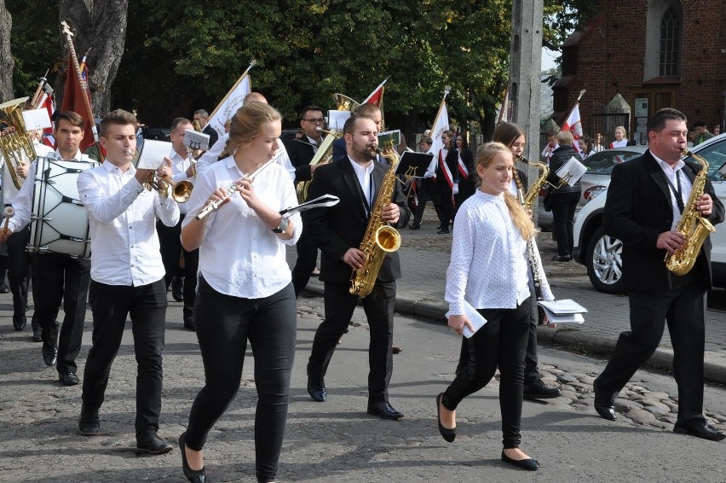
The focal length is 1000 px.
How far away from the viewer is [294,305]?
15.3ft

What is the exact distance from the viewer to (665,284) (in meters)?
5.99

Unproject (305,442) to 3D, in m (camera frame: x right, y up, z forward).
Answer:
(-0.33, -1.14, 5.68)

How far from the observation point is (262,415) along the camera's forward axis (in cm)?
448

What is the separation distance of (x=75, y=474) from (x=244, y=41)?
26009 mm

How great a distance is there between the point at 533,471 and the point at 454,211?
590 inches

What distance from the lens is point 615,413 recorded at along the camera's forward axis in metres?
6.37

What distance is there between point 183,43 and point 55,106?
12698mm

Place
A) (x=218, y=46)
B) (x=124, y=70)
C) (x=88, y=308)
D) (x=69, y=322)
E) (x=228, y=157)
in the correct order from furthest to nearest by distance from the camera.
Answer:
1. (x=124, y=70)
2. (x=218, y=46)
3. (x=88, y=308)
4. (x=69, y=322)
5. (x=228, y=157)

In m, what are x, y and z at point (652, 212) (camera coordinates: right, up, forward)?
(1.76, 0.18, 6.08)

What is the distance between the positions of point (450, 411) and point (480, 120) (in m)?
32.7

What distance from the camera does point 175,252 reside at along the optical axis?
9.57 metres

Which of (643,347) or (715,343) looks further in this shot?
(715,343)

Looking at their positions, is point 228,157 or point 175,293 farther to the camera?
point 175,293

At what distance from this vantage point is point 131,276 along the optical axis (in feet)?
18.5

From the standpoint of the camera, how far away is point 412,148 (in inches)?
1230

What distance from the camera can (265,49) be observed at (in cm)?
3044

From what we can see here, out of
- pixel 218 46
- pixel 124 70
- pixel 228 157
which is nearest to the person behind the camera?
pixel 228 157

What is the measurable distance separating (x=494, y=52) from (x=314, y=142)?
2264cm

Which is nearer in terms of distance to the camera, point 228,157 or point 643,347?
point 228,157

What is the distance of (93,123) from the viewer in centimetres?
937

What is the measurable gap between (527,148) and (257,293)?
303 inches

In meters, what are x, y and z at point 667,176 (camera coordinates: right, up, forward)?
(1.86, 0.40, 6.10)
